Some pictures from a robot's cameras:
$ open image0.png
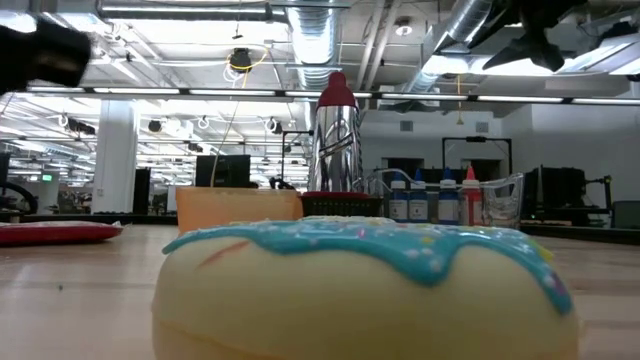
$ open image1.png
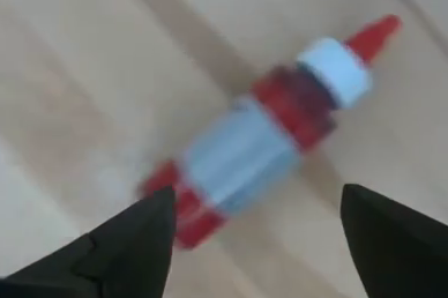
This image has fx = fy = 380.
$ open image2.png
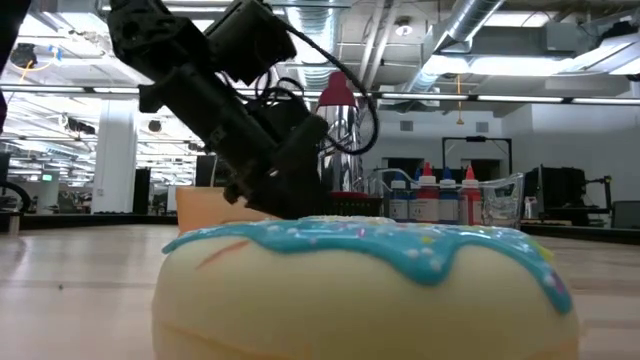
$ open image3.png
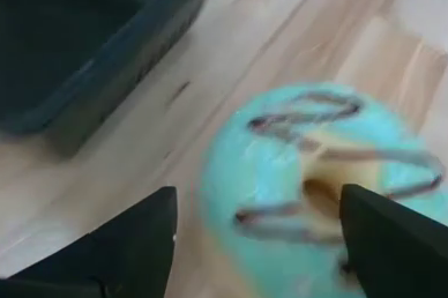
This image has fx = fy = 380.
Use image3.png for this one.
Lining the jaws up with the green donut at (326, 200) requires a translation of 19 mm right and 3 mm down.
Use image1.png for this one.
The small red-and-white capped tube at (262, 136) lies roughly 32 mm from the fingertips.
